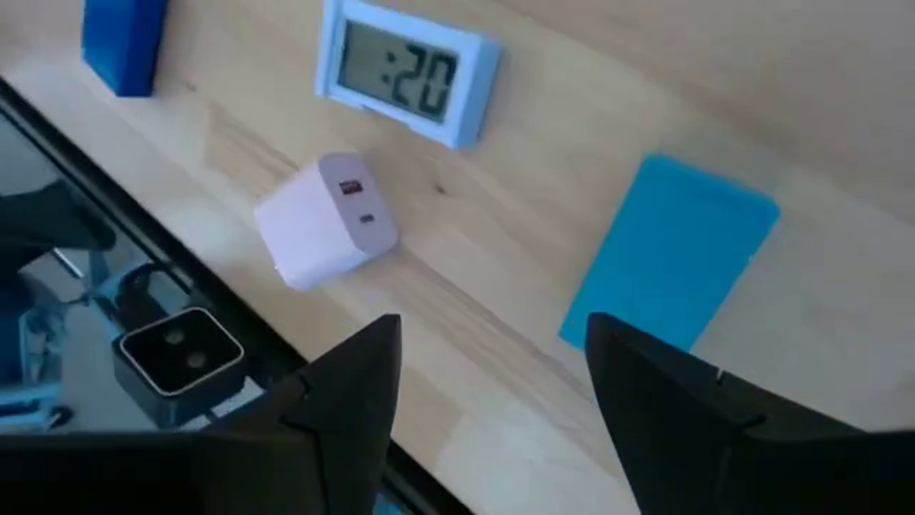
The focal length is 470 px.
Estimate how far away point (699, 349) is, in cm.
14.4
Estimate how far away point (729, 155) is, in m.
0.13
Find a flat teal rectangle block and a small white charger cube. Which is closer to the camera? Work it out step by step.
Flat teal rectangle block: pixel (672, 272), depth: about 12.6 cm
Small white charger cube: pixel (322, 222), depth: about 17.1 cm
Depths: 12.6 < 17.1
Closer: flat teal rectangle block
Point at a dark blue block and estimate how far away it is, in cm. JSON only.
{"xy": [123, 42], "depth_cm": 22.0}
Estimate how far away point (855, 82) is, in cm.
11.1
